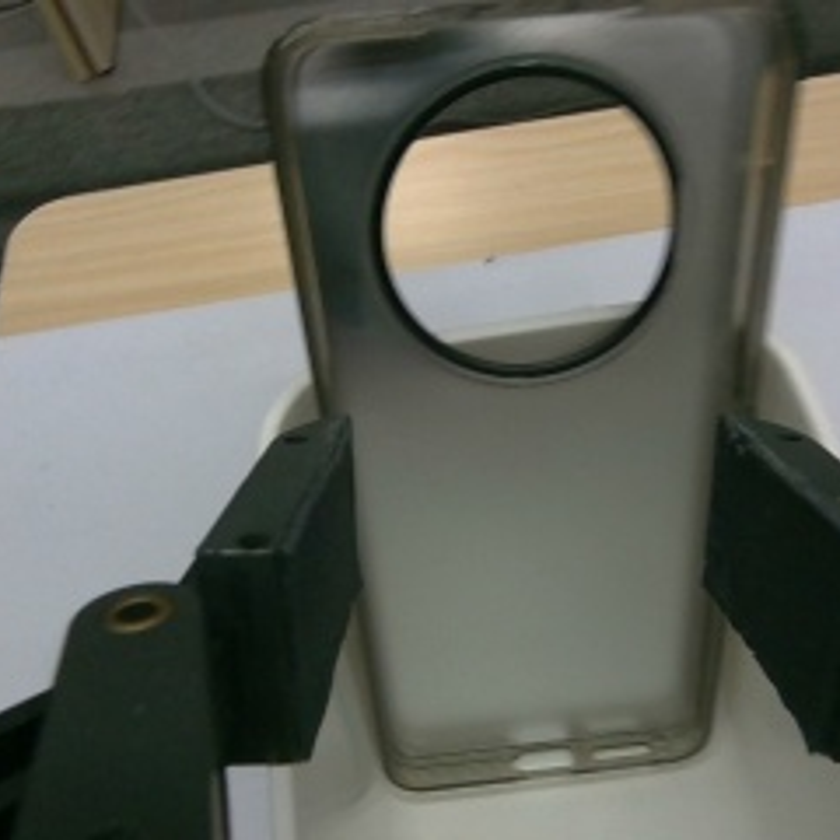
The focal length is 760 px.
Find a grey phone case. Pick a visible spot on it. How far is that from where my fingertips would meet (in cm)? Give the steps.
Where the fingertips would meet: pixel (535, 471), depth: about 11.4 cm
Grey phone case: pixel (537, 617), depth: about 16.5 cm
Ahead = object depth - fingertip depth = 16.5 - 11.4 = 5.1 cm
Right of the fingertips: about 0.5 cm
Down from the fingertips: about 3.5 cm
Straight-line distance = sqrt(ahead^2 + right^2 + down^2) = sqrt(5.1^2 + 0.5^2 + 3.5^2) = 6.2 cm
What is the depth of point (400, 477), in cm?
14.7
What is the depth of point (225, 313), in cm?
27.5
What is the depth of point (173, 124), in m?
1.360
